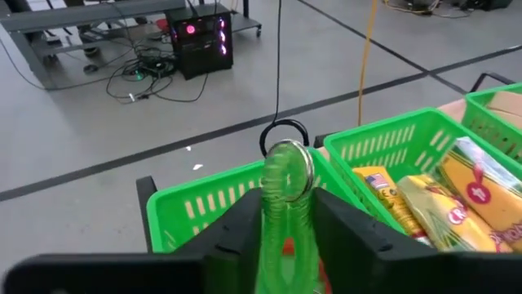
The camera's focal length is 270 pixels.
Lateral offset, tool tip to the basket at column 403, row 143 in cm?
Right 11.3cm.
How far forward, along the gripper's axis, is the basket at column 403, row 143 from the tips of the jaws in cm?
12.4cm.
